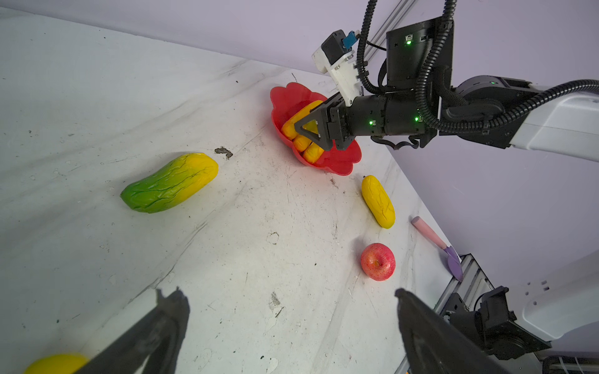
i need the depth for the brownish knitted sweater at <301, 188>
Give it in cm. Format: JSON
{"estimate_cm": null}
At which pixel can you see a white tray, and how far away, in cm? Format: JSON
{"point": null, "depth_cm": null}
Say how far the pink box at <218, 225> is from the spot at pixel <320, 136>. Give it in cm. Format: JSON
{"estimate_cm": null}
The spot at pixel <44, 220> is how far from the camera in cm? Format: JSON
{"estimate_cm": 22.5}
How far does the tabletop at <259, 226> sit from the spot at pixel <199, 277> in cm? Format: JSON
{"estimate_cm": 11.0}
